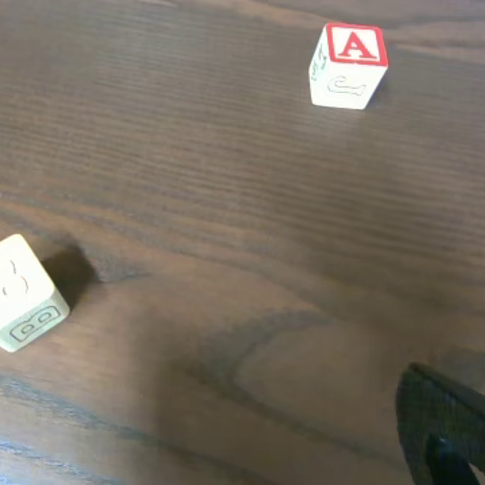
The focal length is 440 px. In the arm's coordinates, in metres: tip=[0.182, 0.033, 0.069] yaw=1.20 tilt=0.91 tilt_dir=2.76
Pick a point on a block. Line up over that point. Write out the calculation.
Block: pixel (15, 303)
Spot straight below the gripper: (173, 430)
Offset right in the image ~ -0.058 m
Offset up in the image ~ 0.040 m
Image right, in the arm's axes = (cos(yaw), sin(yaw)) = (cos(1.20), sin(1.20)) = (0.362, 0.932)
Image up, in the arm's axes = (-sin(yaw), cos(yaw)) = (-0.932, 0.362)
Move = offset right * image right + offset up * image up = -0.058 * (0.362, 0.932) + 0.040 * (-0.932, 0.362) = (-0.058, -0.040) m
New position = tip + move = (0.182, 0.033) + (-0.058, -0.040) = (0.124, -0.007) m
Length of the move = sqrt((-0.058)**2 + (-0.040)**2) = 0.070 m
Lined up before moving (within 0.02 m)? 0.070 >= 0.02, so no
